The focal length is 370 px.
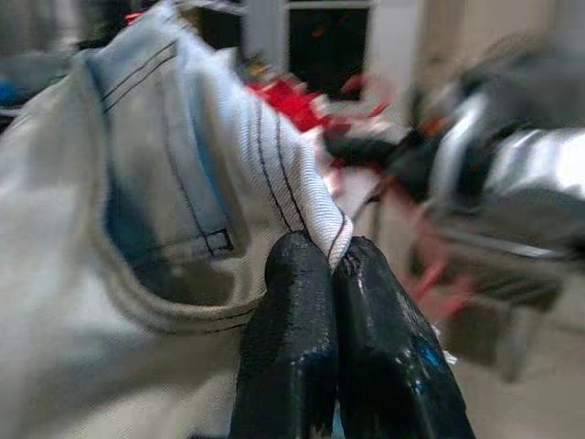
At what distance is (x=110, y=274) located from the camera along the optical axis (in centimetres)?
10.3

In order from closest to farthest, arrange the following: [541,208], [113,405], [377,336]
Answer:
[377,336] → [113,405] → [541,208]

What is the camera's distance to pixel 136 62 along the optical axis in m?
0.114

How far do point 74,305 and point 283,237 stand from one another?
0.060m

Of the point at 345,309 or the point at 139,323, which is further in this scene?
the point at 139,323

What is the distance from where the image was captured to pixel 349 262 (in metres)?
0.080

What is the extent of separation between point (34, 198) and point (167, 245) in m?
0.050

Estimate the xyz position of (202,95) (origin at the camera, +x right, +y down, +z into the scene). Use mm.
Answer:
(-27, -35, 105)

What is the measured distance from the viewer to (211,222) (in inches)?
4.28

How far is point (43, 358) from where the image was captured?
0.090 metres

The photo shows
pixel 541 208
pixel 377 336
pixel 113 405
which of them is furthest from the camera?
pixel 541 208

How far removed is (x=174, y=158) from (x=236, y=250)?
0.033 meters

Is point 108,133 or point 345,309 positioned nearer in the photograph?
point 345,309

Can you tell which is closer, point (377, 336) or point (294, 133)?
point (377, 336)

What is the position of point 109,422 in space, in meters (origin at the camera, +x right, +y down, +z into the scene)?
(-0.046, 0.051, 0.090)

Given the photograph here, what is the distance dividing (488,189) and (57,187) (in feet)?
0.833

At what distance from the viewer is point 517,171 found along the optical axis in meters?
0.244

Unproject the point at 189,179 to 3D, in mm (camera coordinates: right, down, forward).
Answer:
(-31, -11, 108)

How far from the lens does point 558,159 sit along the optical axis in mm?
233

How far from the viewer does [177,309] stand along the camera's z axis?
0.098 metres

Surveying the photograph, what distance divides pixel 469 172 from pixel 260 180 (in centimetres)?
21.2

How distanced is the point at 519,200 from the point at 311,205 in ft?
0.706

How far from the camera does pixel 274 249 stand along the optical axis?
0.279 feet
